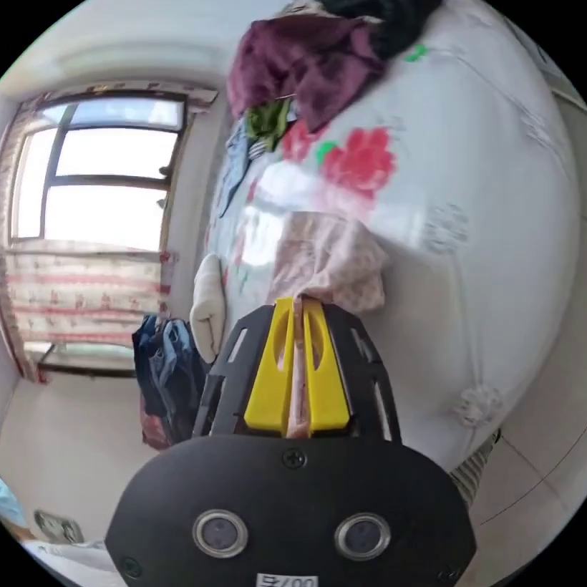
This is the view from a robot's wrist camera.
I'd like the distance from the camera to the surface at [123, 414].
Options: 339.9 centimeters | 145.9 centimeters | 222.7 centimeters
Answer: 145.9 centimeters
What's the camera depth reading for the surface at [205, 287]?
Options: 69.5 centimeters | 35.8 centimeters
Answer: 69.5 centimeters
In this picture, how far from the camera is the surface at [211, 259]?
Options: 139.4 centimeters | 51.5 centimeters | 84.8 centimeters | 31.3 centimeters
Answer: 84.8 centimeters
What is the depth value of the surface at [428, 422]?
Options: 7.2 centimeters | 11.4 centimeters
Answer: 11.4 centimeters
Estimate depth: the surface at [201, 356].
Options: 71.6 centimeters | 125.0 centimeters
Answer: 71.6 centimeters
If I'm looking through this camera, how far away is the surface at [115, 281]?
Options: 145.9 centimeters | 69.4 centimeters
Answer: 145.9 centimeters
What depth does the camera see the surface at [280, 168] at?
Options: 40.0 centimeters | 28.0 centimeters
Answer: 40.0 centimeters
